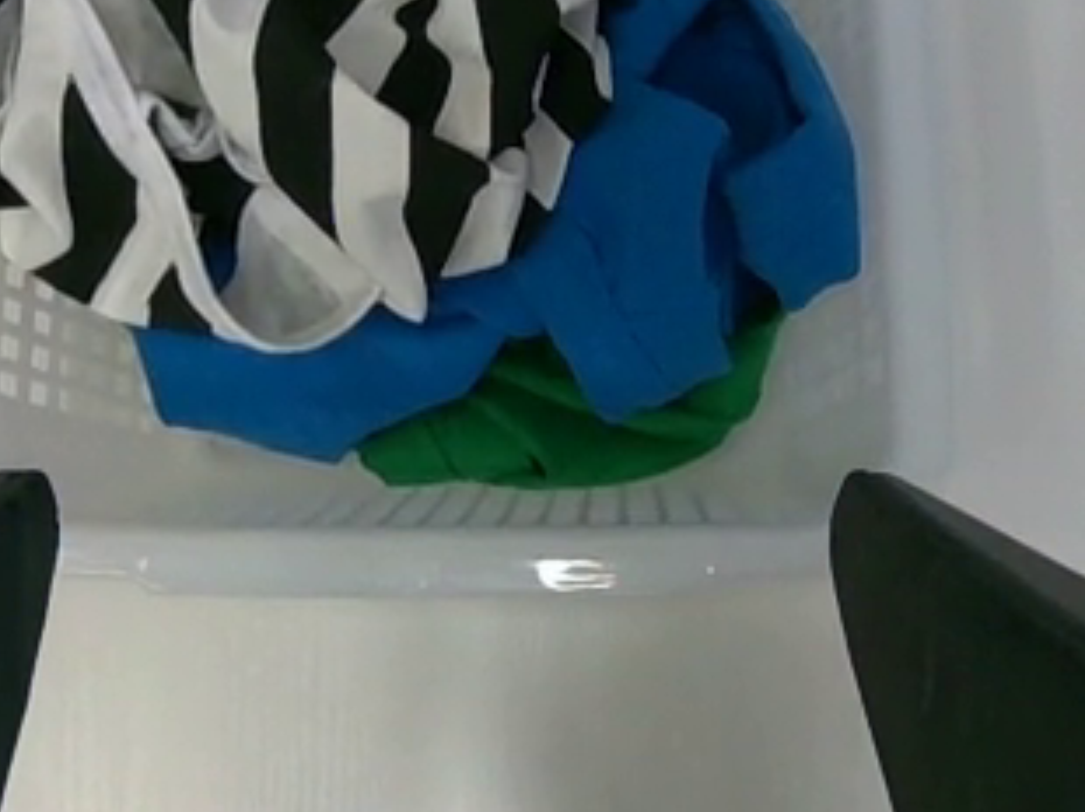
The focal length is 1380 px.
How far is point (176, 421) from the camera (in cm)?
41.8
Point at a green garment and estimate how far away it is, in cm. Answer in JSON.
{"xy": [523, 432], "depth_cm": 41.1}
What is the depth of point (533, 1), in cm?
32.3
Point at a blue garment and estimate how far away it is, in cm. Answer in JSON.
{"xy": [708, 201], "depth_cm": 35.5}
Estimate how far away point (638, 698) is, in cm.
42.7
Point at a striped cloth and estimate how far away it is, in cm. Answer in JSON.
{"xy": [281, 71], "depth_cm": 32.6}
